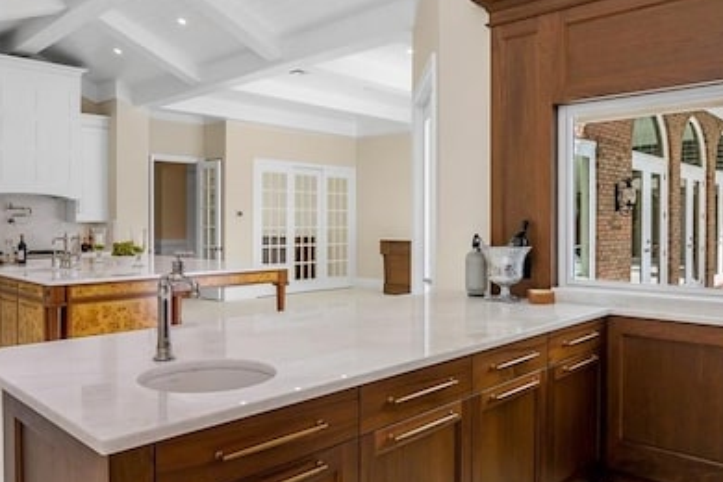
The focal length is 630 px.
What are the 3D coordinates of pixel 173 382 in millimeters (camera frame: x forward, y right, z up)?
(1929, -568, -427)

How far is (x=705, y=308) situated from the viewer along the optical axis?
112 inches

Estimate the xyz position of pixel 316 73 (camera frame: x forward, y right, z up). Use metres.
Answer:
(8.37, -0.60, 2.24)

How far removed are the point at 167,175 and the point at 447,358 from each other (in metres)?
10.7

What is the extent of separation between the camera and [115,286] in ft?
15.9

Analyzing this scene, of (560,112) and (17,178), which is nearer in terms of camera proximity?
(560,112)

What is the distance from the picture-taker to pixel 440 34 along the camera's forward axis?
3.78 metres

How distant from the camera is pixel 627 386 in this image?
2982 mm

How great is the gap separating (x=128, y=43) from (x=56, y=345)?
632 cm

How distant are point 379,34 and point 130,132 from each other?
4584 mm

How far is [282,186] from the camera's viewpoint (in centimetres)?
1048

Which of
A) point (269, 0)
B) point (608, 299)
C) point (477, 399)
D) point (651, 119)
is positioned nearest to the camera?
point (477, 399)

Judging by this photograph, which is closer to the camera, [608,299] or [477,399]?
[477,399]

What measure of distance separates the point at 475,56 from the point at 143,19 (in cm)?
514

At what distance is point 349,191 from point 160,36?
472cm

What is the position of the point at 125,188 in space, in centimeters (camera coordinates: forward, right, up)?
(891, -333, 75)

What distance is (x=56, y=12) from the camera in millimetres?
6440

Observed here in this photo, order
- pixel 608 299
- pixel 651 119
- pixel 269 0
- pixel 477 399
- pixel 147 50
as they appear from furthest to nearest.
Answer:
1. pixel 147 50
2. pixel 269 0
3. pixel 651 119
4. pixel 608 299
5. pixel 477 399

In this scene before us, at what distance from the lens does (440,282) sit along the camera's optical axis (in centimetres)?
389

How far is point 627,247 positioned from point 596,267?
0.73 m

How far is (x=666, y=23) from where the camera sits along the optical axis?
2861 mm

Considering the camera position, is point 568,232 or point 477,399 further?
point 568,232

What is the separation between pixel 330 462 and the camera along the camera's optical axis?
1.68 meters
